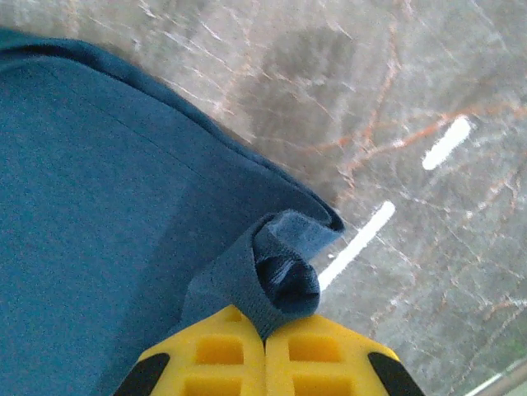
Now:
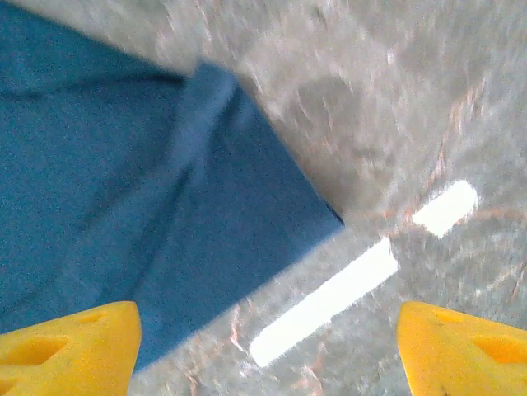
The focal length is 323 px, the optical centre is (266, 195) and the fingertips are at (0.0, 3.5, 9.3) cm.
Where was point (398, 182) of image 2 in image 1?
[346, 97]
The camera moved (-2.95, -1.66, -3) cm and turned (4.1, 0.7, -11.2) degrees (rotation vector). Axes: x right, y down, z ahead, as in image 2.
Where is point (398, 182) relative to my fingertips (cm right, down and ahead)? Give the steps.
Same point in image 1: (346, 97)
Lens distortion: small
Without the rotation = (346, 97) rotated by (-4.1, -0.7, 11.2) degrees = (355, 138)
Disparity in y = 138 - 182 = -44 px
Pixels from centre = 138 - 195 = -57 px
Depth = (focal length * move down - pixels from centre * move ahead) / disparity = (323 * (-1.66) - (-57) * (-3)) / (-44) = (-536.18 - 171) / (-44) = -707.18 / (-44) = 16.1 cm
Right of the camera = (x - centre x) * depth / focal length = (398 - 266) * 16.1 / 323 = 6.6 cm
Down from the camera = (y - centre y) * depth / focal length = (182 - 195) * 16.1 / 323 = -0.6 cm
Offset = (right, down, depth) - fingertips = (6.6, -0.6, 16.1) - (0.0, 3.5, 9.3) = (6.6, -4.1, 6.8) cm
Would the fingertips close on that exact spot? no
